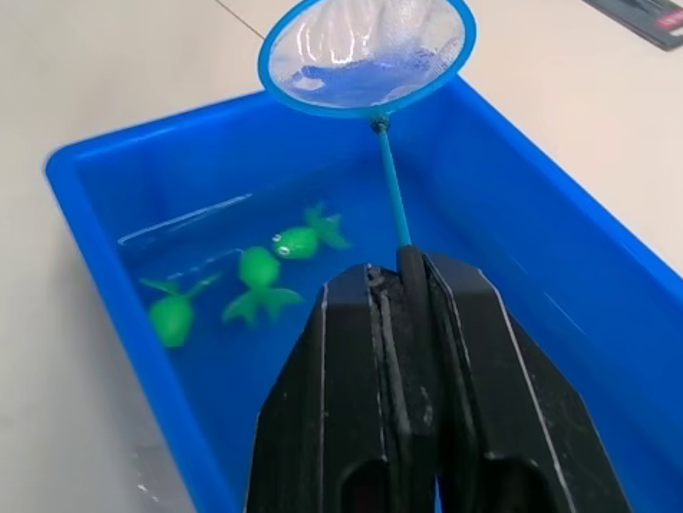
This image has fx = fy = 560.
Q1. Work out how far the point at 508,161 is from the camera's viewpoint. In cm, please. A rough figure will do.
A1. 25 centimetres.

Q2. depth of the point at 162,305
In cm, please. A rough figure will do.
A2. 24 centimetres.

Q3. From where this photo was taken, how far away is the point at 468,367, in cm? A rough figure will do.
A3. 6 centimetres.

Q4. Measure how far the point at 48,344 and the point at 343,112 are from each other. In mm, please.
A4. 166 millimetres.

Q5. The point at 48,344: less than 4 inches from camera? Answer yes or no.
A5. No.

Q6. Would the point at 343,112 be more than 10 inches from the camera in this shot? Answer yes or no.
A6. No.

